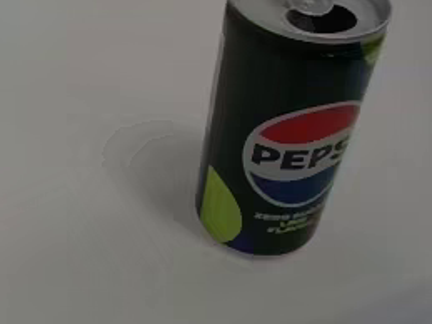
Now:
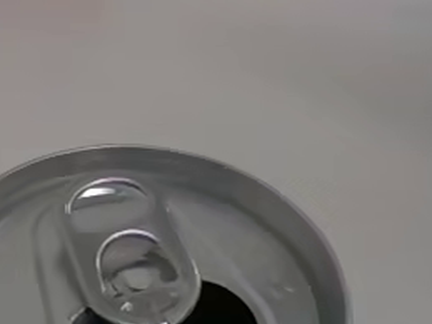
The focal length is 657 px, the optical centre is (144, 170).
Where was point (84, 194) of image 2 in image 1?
out of view
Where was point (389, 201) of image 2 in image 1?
[425, 42]
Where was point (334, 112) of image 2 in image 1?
out of view
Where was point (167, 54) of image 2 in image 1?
out of view
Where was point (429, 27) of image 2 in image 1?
out of view
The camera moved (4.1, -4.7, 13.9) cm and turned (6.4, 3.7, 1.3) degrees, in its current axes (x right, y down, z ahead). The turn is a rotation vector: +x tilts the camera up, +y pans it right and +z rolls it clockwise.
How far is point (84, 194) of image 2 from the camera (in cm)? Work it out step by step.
In image 1: out of view, so can't triangulate
Depth ~ 9.5 cm
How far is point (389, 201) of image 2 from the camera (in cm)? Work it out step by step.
In image 1: (425, 42)
Lens distortion: small
Corrected for the turn = (425, 42) rotated by (-6.4, -3.7, -1.3) degrees = (370, 113)
Shift in y = 113 - 201 = -88 px
Pixels from centre = 113 - 170 = -57 px
Depth = (focal length * move down - pixels from centre * move ahead) / shift = (657 * (-4.7) - (-57) * 13.9) / (-88) = (-3087.9 - (-792.3)) / (-88) = -2295.6 / (-88) = 26.1 cm
